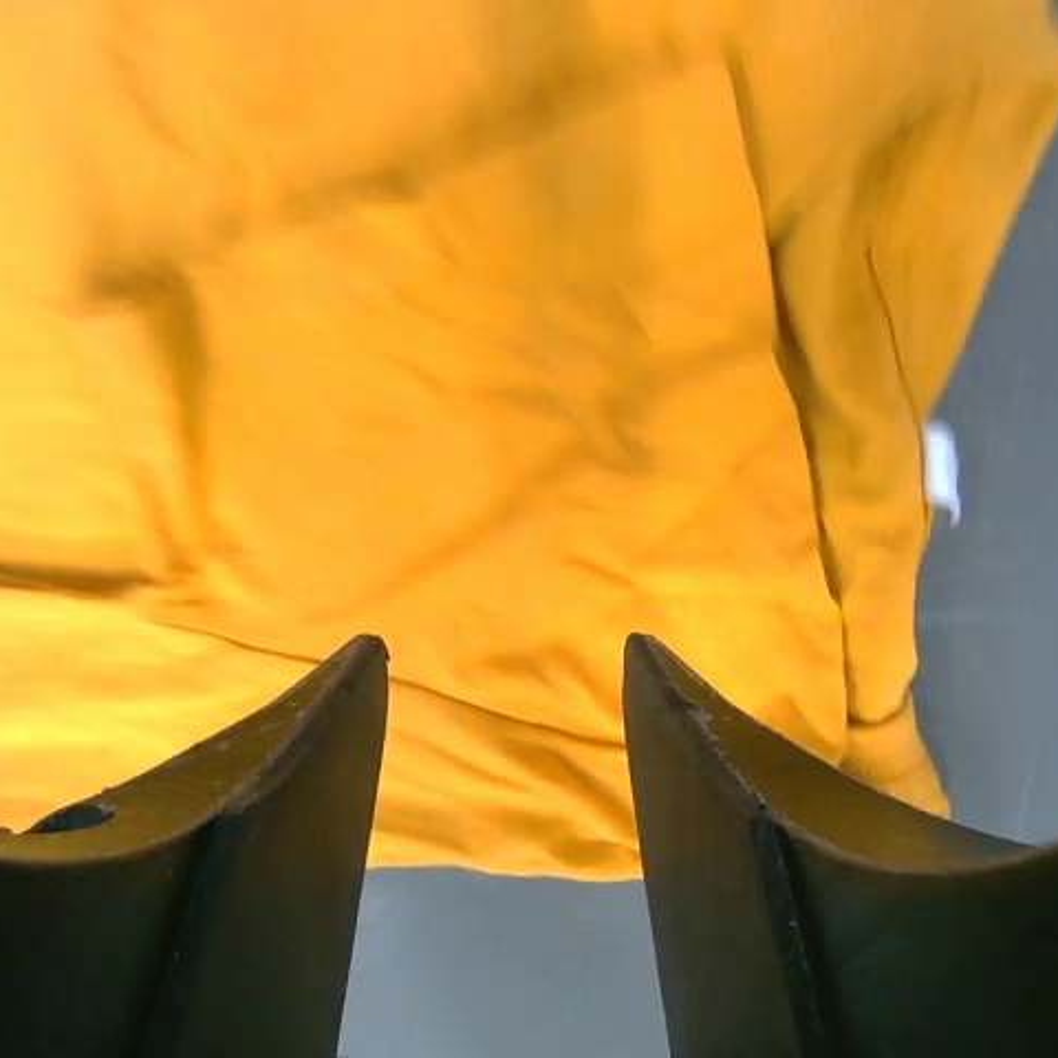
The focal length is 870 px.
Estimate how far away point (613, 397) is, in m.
0.192
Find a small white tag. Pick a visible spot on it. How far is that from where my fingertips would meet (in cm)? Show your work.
Where the fingertips would meet: at (502, 653), depth ≈ 14.9 cm
Small white tag: at (944, 463), depth ≈ 17.1 cm
Forward = object depth − fingertip depth = 17.1 − 14.9 = 2.2 cm
Right of the fingertips ≈ 8.7 cm
Down from the fingertips ≈ -3.5 cm
Distance = √(forward² + right² + down²) = √(2.2² + 8.7² + (-3.5)²) = 9.6 cm
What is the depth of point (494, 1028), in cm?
29.6
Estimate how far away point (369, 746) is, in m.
0.129
